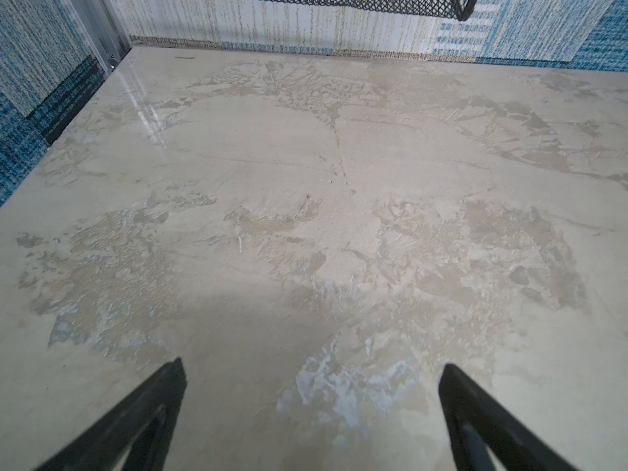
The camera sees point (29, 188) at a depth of 20.5 cm.
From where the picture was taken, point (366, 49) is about 36.0 cm away.
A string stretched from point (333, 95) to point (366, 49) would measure 13.3 cm.
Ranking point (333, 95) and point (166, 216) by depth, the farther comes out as point (333, 95).
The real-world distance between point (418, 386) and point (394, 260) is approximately 7.3 cm.
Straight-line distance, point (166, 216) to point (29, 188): 11.7 cm.
